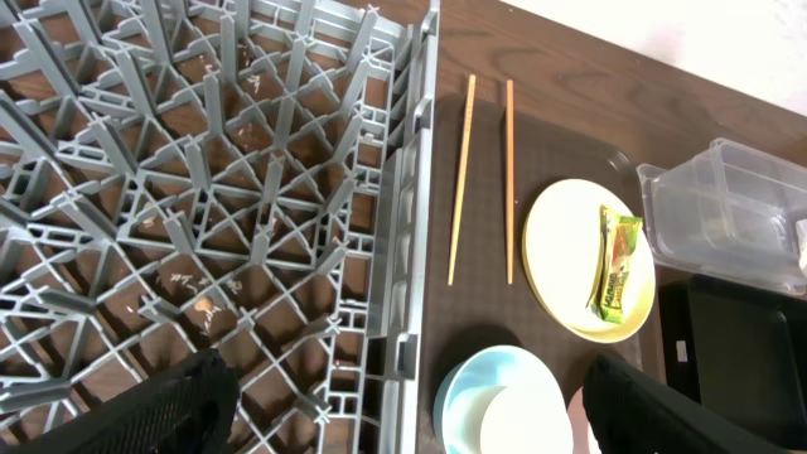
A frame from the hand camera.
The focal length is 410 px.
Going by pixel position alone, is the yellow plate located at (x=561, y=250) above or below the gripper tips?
Above.
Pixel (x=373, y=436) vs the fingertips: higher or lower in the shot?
Lower.
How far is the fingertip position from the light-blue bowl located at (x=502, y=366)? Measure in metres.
0.292 metres.
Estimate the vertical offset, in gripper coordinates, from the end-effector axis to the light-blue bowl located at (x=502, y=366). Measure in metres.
0.196 metres down.
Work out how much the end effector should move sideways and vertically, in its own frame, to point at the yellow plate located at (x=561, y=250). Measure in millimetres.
175 millimetres right / 155 millimetres down.
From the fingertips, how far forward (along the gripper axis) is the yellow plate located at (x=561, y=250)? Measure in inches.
13.2 inches.
